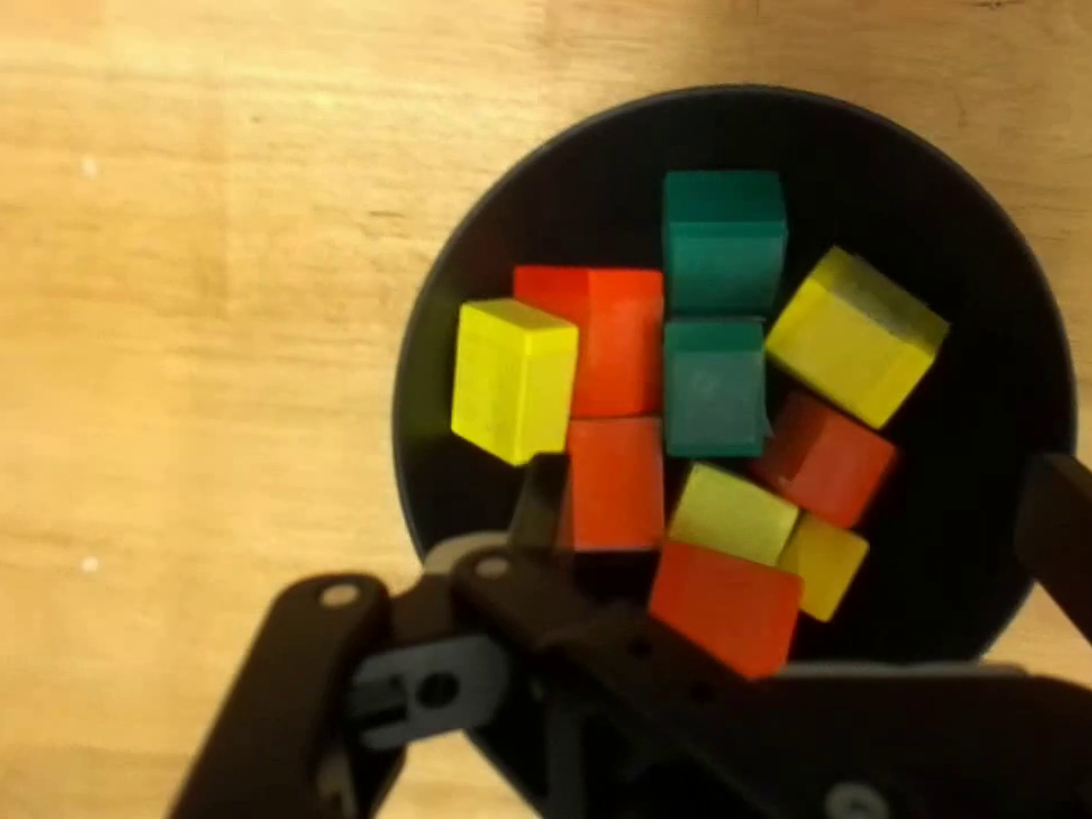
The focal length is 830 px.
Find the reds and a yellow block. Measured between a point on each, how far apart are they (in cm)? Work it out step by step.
Reds: pixel (615, 465), depth ~ 23.5 cm
Yellow block: pixel (514, 387), depth ~ 21.5 cm
Gap across the image ~ 3.3 cm
Depth gap = 23.5 - 21.5 = 2.0 cm
Distance = sqrt(gap across the image**2 + depth gap**2) = sqrt(3.3**2 + 2.0**2) = 3.9 cm
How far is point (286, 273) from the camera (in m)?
0.27
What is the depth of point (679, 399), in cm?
22.9
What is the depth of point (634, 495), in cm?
23.7
